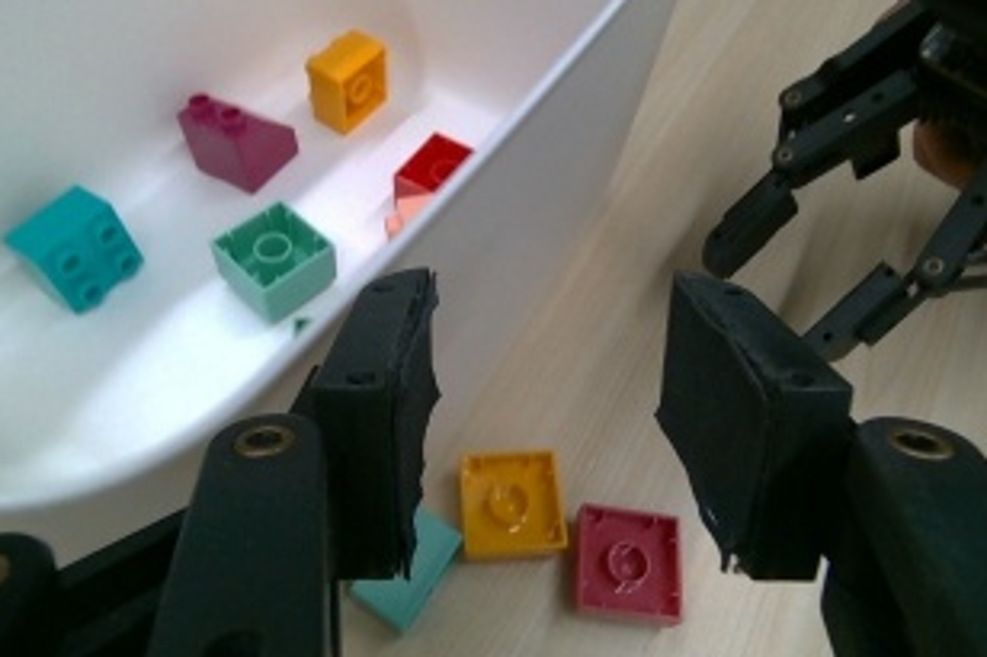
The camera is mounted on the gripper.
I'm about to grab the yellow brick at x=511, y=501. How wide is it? 3.3 centimetres
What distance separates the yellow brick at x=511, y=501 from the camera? 22.5 centimetres
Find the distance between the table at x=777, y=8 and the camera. 41.9 centimetres
